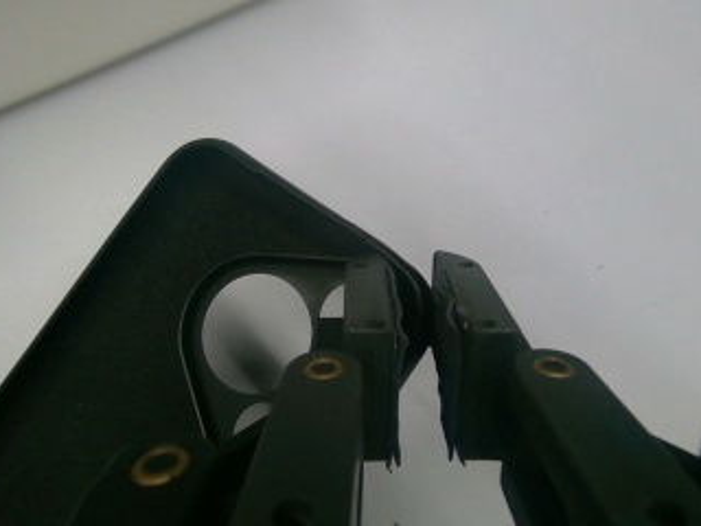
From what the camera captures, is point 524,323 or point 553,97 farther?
point 553,97

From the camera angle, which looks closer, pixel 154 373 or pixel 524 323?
pixel 154 373

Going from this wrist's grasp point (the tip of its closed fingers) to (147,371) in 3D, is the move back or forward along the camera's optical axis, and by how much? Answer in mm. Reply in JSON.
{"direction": "back", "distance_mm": 17}

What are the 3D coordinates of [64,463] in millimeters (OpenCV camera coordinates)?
(-55, 39, 94)

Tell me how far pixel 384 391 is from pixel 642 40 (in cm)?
23.5

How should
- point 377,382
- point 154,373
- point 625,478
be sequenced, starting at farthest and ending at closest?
point 154,373
point 377,382
point 625,478

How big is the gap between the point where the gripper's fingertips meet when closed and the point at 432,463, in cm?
6.5

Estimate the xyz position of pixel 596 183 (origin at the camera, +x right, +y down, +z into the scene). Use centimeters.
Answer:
(9.9, -3.2, 18.7)

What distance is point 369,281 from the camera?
0.089 m

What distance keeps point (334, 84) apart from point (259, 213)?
5.12 inches

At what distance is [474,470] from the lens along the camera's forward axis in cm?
14.4

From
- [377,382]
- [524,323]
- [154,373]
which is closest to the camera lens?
[377,382]

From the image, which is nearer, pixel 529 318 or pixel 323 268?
pixel 323 268

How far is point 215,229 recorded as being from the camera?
95mm

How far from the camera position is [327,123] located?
0.646ft

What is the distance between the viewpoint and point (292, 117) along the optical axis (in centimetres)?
19.8

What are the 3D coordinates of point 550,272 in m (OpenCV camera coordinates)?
(0.073, 0.004, 0.171)

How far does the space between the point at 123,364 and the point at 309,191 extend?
0.343 feet

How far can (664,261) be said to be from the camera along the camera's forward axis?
174 millimetres

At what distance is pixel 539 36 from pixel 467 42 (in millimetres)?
36

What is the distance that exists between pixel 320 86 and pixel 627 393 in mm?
166

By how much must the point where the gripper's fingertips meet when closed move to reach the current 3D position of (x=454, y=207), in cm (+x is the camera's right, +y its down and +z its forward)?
(2.7, -2.8, 7.0)

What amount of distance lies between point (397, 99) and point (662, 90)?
0.396ft

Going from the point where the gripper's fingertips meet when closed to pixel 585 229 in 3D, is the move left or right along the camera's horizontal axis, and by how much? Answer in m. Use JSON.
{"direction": "right", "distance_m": 0.078}

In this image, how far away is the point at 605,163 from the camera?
191mm

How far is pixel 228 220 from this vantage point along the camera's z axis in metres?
0.095

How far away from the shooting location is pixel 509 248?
0.175 m
